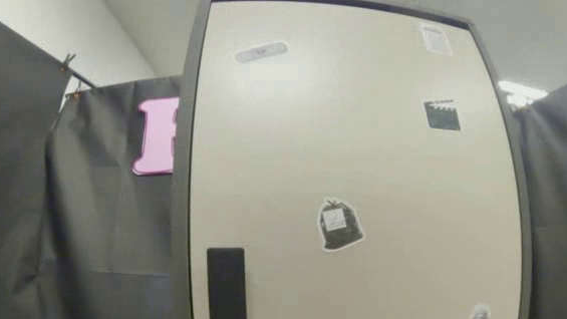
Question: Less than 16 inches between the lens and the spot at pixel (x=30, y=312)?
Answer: no

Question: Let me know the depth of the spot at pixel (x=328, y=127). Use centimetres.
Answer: About 33.2 centimetres from the camera.

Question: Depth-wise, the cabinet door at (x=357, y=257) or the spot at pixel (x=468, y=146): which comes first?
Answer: I'd say the cabinet door at (x=357, y=257).

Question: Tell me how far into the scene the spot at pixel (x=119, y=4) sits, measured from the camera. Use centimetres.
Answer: 206.9 centimetres.

